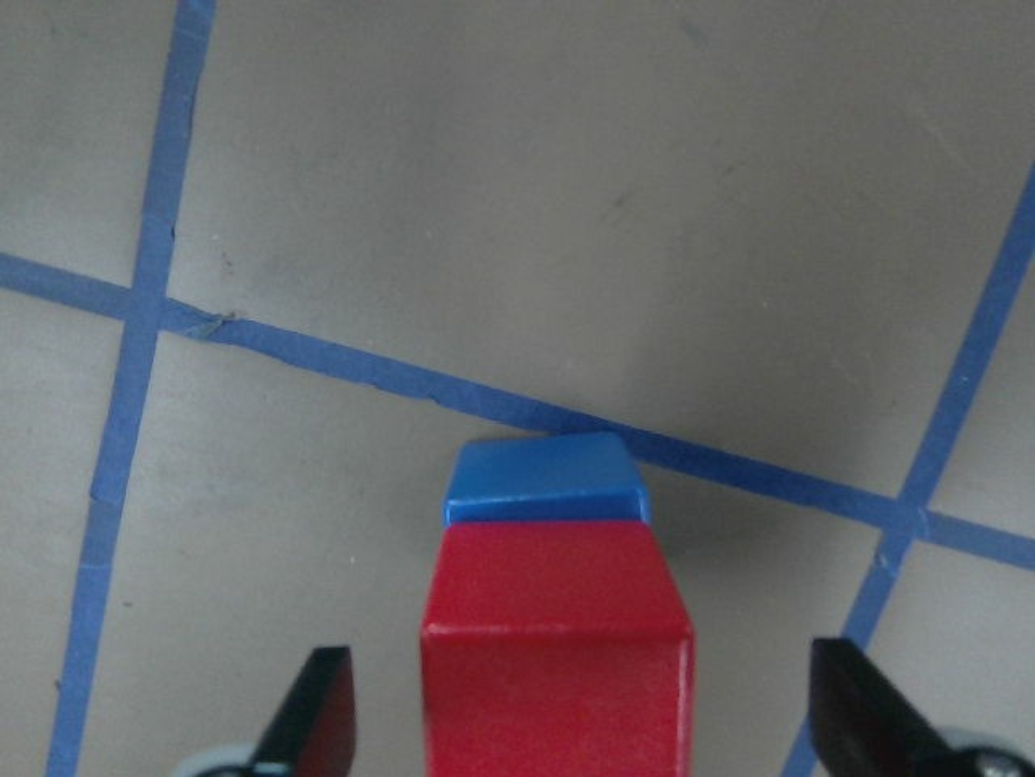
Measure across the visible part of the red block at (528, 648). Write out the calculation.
True size ~ 4.9 cm
Endpoints: (421, 648), (692, 648)
Size in the image = 692 - 421 = 271 px
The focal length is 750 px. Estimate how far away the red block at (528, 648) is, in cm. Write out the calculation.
Depth = focal length * true size / size in the image = 750 * 4.9 / 271 = 13.6 cm
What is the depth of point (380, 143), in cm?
20.9
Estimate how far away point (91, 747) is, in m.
0.25
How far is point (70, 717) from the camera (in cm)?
24.7
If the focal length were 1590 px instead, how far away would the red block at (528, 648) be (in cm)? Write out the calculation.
Depth = focal length * true size / size in the image = 1590 * 4.9 / 271 = 28.7 cm
